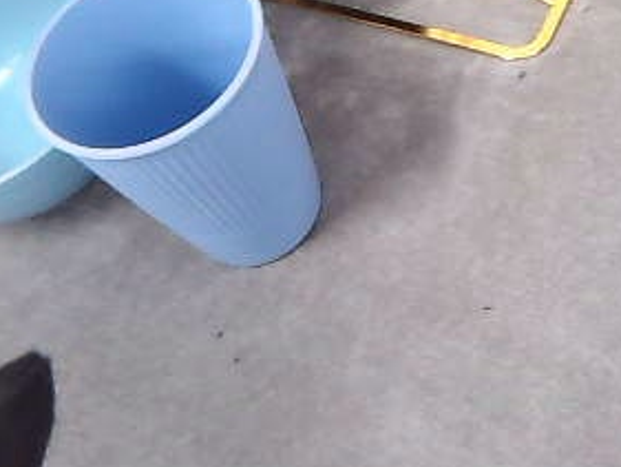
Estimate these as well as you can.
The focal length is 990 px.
Which is further into the scene, pixel (553, 304) or pixel (3, 7)? Pixel (3, 7).
Guess how far pixel (429, 162) is from the lens. ~406 mm.
Distance from camera to pixel (314, 171): does it exceed 200 mm? (Y/N) Y.
What is the direct line distance between pixel (429, 162) and pixel (314, 171)? ~47 mm.
How much distance separates the camera from pixel (339, 366)? ~377 mm.
how far away is pixel (290, 251) from the camera in this shot ~405 mm.
pixel (332, 361) further than 200 mm from cam
(Y/N) Y.
